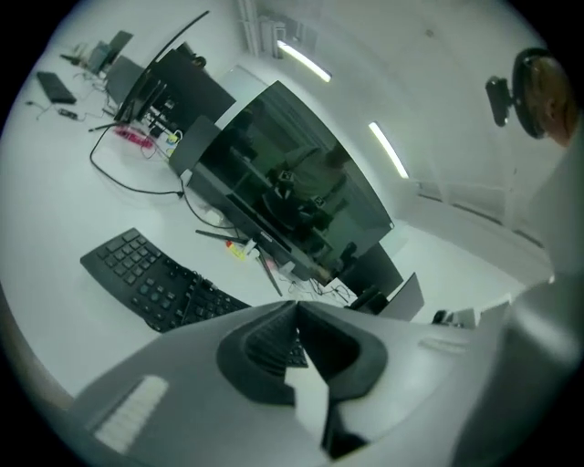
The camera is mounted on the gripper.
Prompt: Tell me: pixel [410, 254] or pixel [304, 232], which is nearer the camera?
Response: Pixel [304, 232].

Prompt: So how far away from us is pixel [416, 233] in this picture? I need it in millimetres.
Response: Approximately 2443 mm.

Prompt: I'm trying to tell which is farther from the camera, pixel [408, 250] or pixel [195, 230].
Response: Pixel [408, 250].

